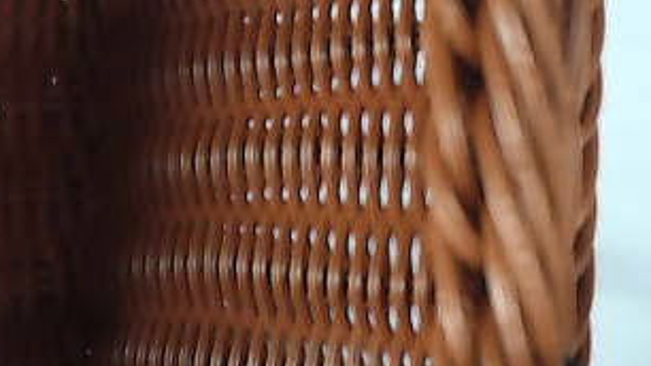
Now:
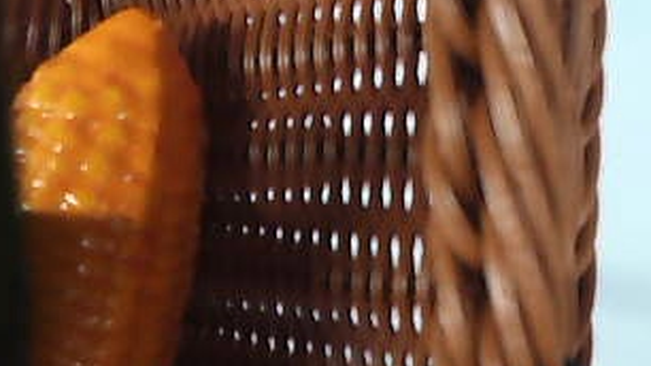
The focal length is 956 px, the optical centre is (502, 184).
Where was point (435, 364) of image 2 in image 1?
moved
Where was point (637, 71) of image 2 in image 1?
out of view
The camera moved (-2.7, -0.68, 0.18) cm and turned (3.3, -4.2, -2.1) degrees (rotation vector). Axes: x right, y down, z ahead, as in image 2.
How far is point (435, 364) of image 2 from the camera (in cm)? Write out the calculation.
Same point in image 1: it moved, so can't triangulate
Depth by eye ≈ 10.2 cm
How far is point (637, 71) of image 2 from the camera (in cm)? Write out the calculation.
Same point in image 1: out of view, so can't triangulate
Depth by eye ≈ 34.5 cm
